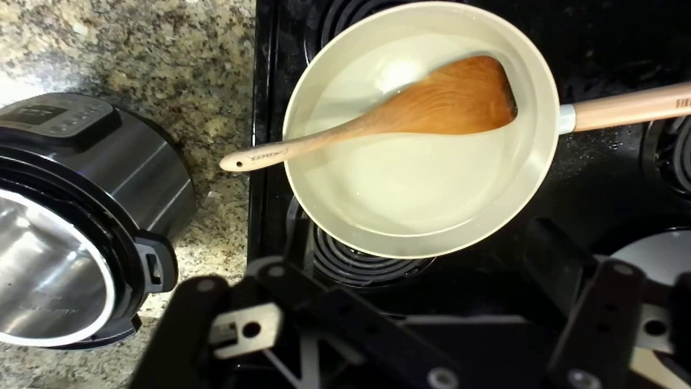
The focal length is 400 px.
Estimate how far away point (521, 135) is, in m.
0.441
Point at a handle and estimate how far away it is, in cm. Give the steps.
Position in the image: (661, 103)
Edge pixels: (629, 93), (634, 123)
Size in the image = sqrt((634 - 629)^2 + (123 - 93)^2) = 30 px
Actual size ≈ 3.1 cm
Depth = focal length * actual size / size in the image = 400 * 3.1 / 30 = 41.3 cm
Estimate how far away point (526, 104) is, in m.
0.422
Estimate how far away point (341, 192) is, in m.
0.495
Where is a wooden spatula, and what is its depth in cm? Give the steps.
Position in the image: (456, 103)
Edge pixels: (223, 157), (509, 86)
Size in the image = sqrt((509 - 223)^2 + (157 - 86)^2) = 295 px
Actual size ≈ 30.5 cm
Depth = focal length * actual size / size in the image = 400 * 30.5 / 295 = 41.4 cm
